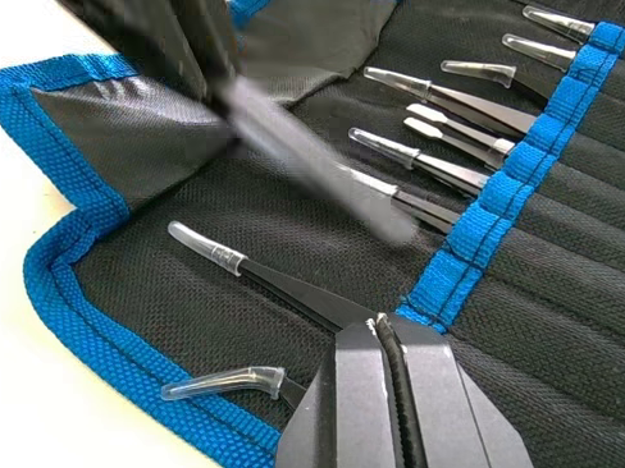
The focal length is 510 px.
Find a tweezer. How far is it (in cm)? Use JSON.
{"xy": [506, 122], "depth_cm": 16.6}
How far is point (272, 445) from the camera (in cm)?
10.2
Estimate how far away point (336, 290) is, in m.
0.13
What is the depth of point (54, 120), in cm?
13.5
